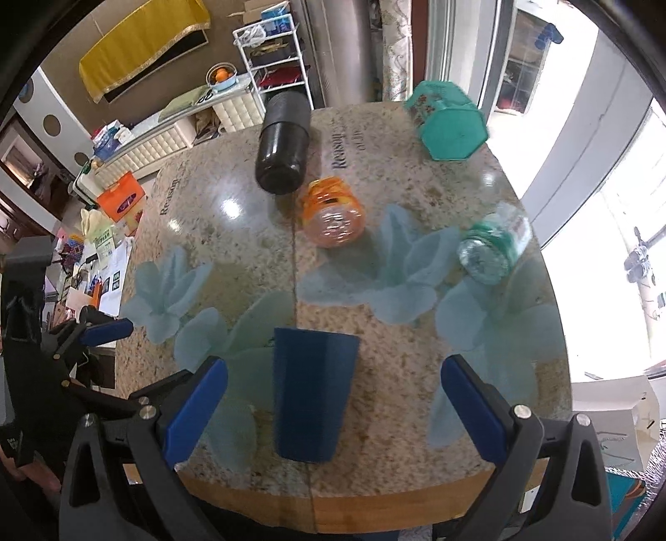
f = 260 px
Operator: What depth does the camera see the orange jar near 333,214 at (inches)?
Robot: 9.7 in
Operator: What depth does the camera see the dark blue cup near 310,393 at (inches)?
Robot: 7.4 in
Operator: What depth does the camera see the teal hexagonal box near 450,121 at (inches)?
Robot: 10.2 in
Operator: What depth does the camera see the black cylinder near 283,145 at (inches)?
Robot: 11.4 in
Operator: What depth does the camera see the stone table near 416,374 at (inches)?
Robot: 9.4 in
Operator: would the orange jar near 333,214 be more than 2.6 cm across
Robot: Yes
